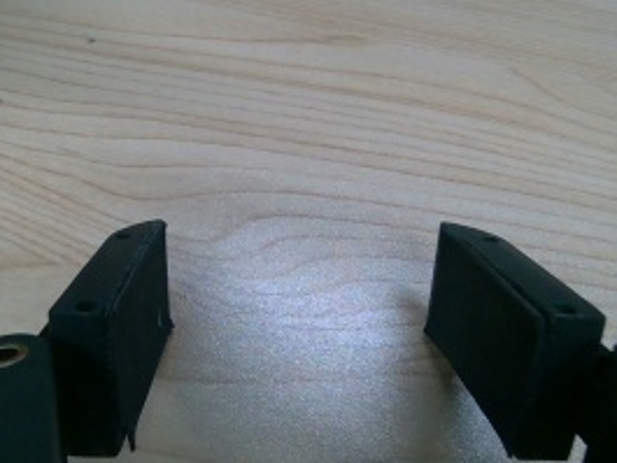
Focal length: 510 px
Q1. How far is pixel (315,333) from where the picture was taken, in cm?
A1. 10.8 centimetres

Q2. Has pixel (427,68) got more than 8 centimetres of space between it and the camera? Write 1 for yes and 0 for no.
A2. 1

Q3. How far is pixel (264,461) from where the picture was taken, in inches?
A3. 3.7 inches

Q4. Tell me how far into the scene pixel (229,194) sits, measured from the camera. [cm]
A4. 12.4 centimetres

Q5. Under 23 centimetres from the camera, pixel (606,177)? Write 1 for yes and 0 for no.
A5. 1

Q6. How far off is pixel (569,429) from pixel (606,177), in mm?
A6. 86 millimetres

